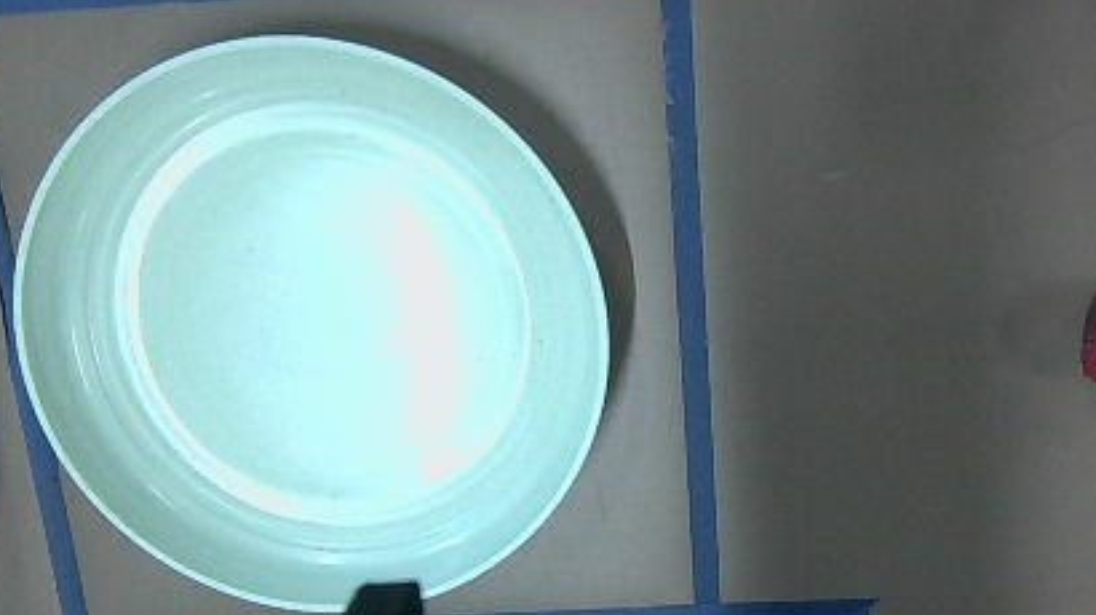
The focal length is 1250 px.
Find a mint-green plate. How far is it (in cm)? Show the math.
Position in the image: (316, 324)
Edge pixels: (14, 323), (605, 323)
Span in the image = 605 − 14 = 591 px
Real span ≈ 19.6 cm
Depth = focal length × real span / span in the image = 1250 × 19.6 / 591 = 41.5 cm
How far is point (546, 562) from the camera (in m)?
0.46
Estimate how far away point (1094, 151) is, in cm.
42.0
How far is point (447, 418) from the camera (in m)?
0.44
